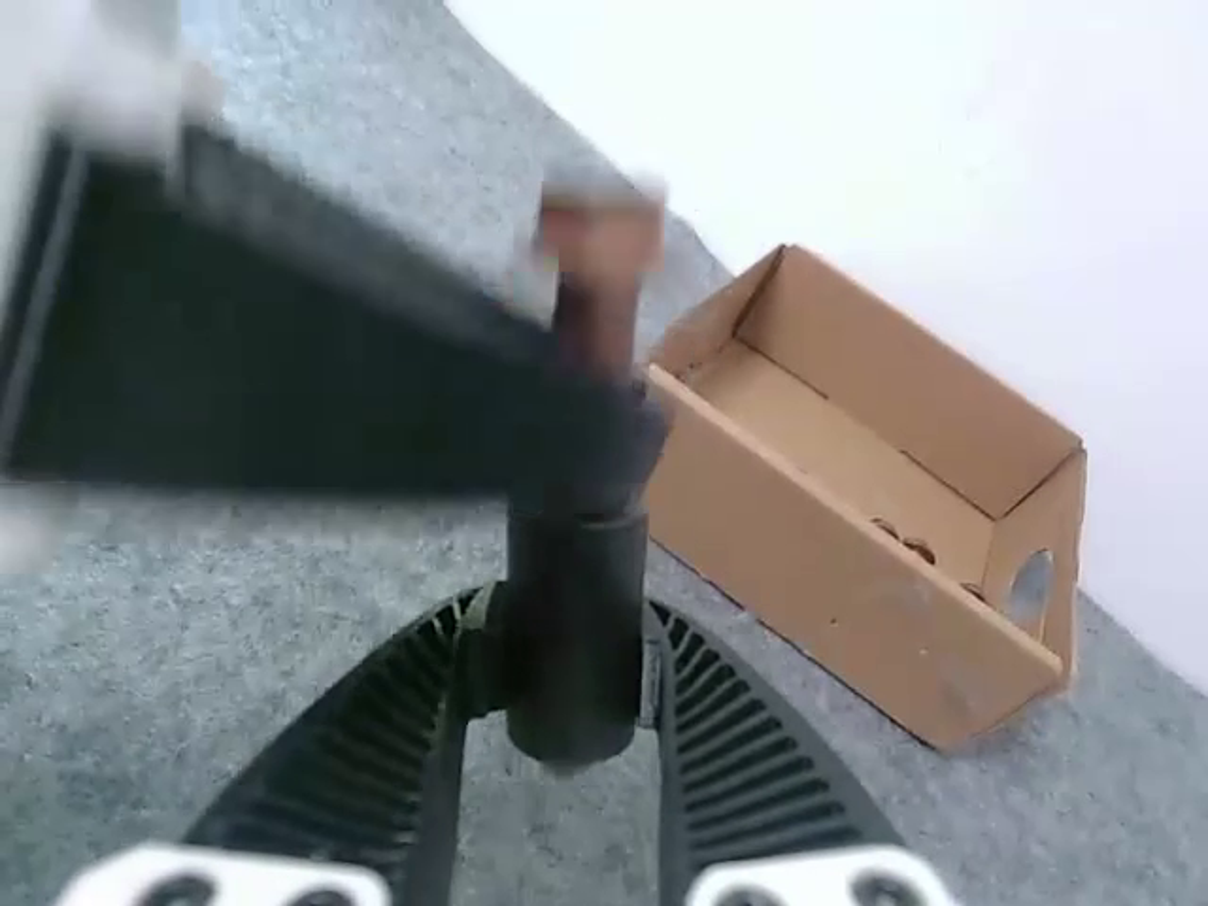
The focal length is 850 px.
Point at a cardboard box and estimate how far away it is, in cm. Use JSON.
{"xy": [837, 435], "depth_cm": 46.9}
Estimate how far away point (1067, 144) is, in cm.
42.3
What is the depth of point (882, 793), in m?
0.318
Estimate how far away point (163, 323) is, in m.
0.062
